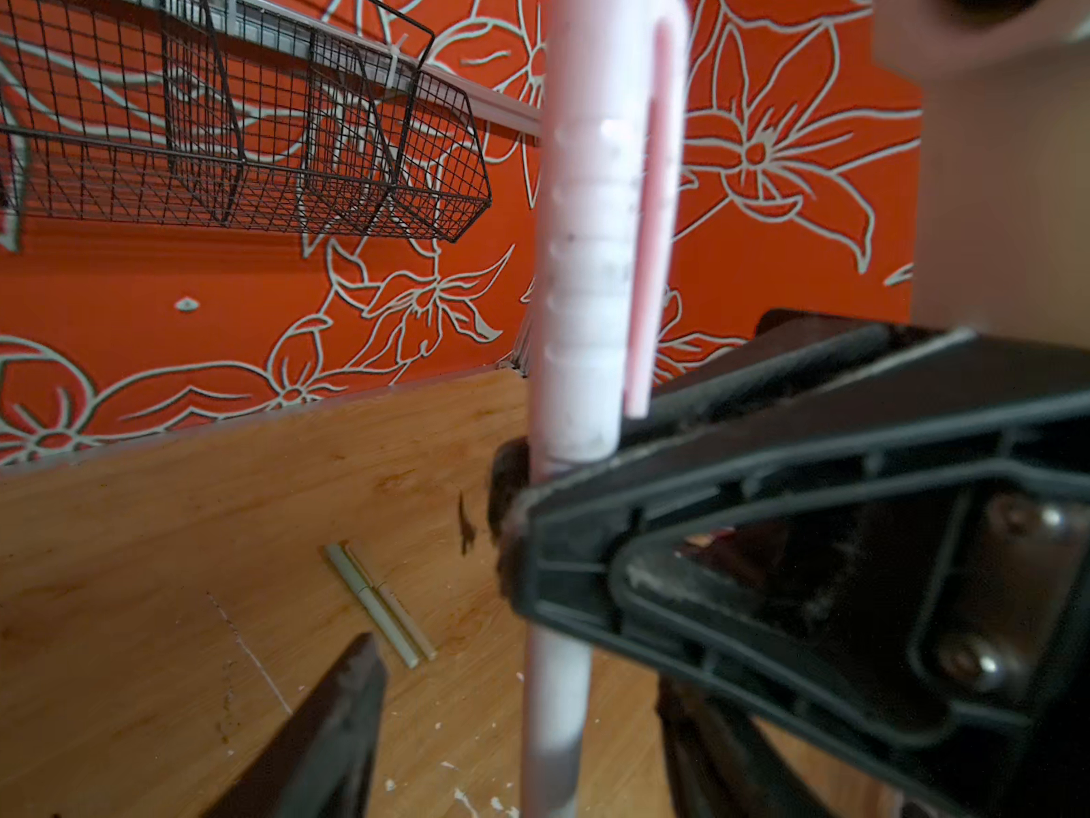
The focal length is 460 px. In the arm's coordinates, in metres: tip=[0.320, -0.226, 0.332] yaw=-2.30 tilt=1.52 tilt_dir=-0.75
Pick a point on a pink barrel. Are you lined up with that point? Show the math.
Pink barrel: pixel (553, 701)
Spot straight below the gripper: (510, 658)
Offset right in the picture ~ 0.003 m
Offset up in the picture ~ -0.014 m
Picture right, in the arm's axes = (cos(yaw), sin(yaw)) = (cos(-2.30), sin(-2.30)) = (-0.666, -0.746)
Picture up, in the arm's axes = (-sin(yaw), cos(yaw)) = (0.746, -0.666)
Move = offset right * picture right + offset up * picture up = 0.003 * (-0.666, -0.746) + (-0.014) * (0.746, -0.666) = (-0.012, 0.007) m
Target = tip + move = (0.320, -0.226) + (-0.012, 0.007) = (0.308, -0.219) m
Length of the move = sqrt((-0.012)**2 + 0.007**2) = 0.014 m
Lined up (within 0.02 m)? 0.014 < 0.02, so yes
